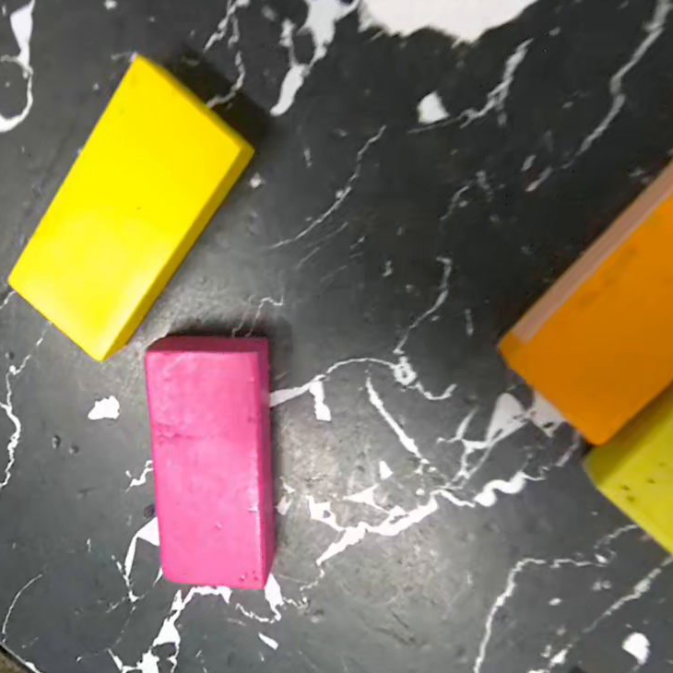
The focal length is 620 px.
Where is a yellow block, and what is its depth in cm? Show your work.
Position in the image: (163, 159)
Endpoints: (51, 321), (197, 99)
Span in pixels = √((197 − 51)² + (321 − 99)²) = 266 px
True span ≈ 6.1 cm
Distance = focal length × true span / span in pixels = 620 × 6.1 / 266 = 14.2 cm
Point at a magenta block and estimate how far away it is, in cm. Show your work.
Position in the image: (206, 371)
Endpoints: (205, 336), (214, 585)
Span in pixels = √((214 − 205)² + (585 − 336)²) = 249 px
True span ≈ 6.2 cm
Distance = focal length × true span / span in pixels = 620 × 6.2 / 249 = 15.4 cm
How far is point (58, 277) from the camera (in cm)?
15.0
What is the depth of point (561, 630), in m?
0.167
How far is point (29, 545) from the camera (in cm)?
18.9
